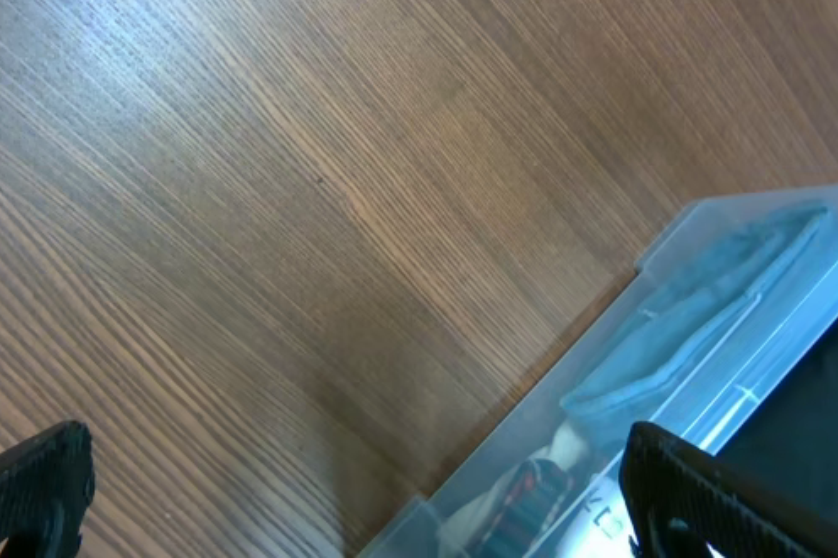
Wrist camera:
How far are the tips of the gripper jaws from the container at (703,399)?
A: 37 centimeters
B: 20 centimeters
B
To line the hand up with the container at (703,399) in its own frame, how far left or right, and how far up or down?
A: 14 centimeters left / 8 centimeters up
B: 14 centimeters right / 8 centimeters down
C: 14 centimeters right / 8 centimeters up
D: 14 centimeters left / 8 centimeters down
B
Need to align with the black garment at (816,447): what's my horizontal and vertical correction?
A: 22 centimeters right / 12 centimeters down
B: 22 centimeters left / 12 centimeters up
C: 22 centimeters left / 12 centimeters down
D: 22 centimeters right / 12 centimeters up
A
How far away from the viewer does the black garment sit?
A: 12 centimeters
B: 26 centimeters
B
